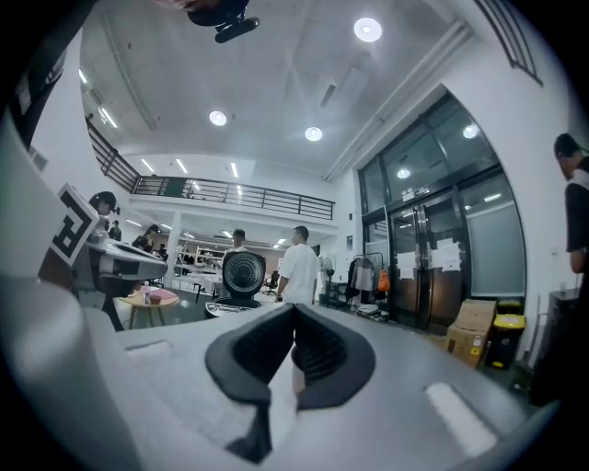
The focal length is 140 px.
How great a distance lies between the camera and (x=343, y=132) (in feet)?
11.41

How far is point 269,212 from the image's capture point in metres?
4.20

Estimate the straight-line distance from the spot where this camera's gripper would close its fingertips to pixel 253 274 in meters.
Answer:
0.77

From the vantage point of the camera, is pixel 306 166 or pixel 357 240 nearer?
pixel 357 240

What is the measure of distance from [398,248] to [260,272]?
3.10m

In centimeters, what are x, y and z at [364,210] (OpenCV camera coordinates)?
(210.9, -80.9, 400.2)

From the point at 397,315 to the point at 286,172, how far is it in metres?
5.50

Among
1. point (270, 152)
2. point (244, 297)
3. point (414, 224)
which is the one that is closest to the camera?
point (244, 297)

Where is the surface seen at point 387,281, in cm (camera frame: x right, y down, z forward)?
(187.3, 91.5, 248.5)

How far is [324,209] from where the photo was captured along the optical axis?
16.549ft

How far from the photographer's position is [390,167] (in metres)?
3.10

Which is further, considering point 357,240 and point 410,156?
point 357,240

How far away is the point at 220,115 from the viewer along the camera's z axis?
2789 millimetres

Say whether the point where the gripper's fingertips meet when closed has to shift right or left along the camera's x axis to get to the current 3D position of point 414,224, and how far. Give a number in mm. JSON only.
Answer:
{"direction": "right", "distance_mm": 2403}

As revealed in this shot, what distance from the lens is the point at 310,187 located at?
5108 millimetres

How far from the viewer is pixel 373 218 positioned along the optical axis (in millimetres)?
3529

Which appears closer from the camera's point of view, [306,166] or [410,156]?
[410,156]

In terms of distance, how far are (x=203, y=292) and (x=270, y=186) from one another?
4.31 meters

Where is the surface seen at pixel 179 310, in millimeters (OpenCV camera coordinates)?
(-2492, 1574, 2224)

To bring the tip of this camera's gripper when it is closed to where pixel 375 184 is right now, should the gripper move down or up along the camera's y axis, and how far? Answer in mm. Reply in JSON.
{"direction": "up", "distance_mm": 1606}

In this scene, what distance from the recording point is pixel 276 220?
4.31m

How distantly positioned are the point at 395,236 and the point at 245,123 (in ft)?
16.76

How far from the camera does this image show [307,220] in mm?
4495

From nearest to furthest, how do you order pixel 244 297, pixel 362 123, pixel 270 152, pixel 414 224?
pixel 244 297
pixel 414 224
pixel 362 123
pixel 270 152

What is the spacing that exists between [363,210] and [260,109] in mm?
4177

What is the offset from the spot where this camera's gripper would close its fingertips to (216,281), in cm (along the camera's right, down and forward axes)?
(-139.1, 74.7, 208.2)

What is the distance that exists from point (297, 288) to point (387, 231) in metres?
2.74
